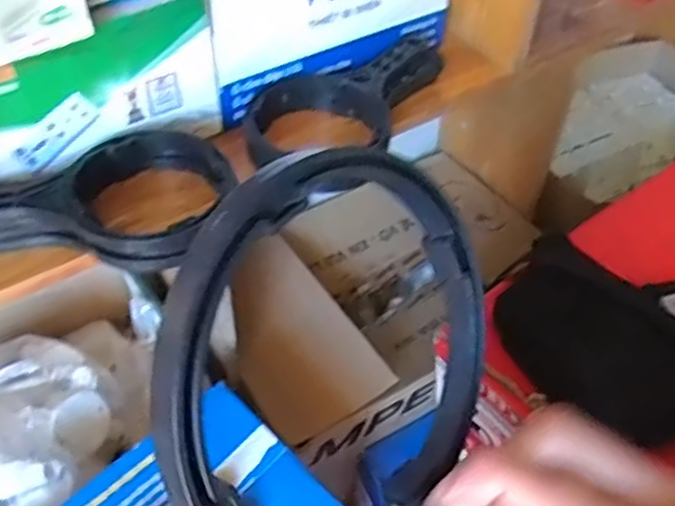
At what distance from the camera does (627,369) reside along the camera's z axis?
575mm

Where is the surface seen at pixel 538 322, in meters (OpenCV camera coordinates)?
(0.182, 0.063, 0.619)

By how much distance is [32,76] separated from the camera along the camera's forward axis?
514 mm

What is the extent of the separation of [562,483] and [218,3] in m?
0.492

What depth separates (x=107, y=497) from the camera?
602 millimetres

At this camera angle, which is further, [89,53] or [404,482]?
[89,53]

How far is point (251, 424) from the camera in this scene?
649mm

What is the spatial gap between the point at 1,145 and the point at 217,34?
7.85 inches

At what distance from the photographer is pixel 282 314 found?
796 mm

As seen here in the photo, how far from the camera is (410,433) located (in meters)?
0.809

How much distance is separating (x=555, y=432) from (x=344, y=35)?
0.545 meters

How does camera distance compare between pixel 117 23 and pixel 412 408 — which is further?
pixel 412 408

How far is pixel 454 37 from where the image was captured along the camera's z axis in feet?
2.543

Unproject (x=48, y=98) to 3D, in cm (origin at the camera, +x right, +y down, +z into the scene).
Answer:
(-22.5, -12.1, 53.3)

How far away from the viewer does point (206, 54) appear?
599 mm

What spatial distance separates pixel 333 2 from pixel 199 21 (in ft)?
0.464

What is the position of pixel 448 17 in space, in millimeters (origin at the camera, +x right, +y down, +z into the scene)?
(125, -264, 767)

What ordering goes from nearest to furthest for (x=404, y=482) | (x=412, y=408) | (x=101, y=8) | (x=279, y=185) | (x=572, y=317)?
(x=279, y=185), (x=404, y=482), (x=101, y=8), (x=572, y=317), (x=412, y=408)

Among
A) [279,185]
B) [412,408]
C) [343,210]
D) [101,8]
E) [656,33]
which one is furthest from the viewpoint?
[656,33]

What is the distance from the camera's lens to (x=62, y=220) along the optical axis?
50.4 centimetres

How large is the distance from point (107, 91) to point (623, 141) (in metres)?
0.961

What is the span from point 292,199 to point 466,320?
96 mm

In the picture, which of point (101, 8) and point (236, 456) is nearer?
point (101, 8)
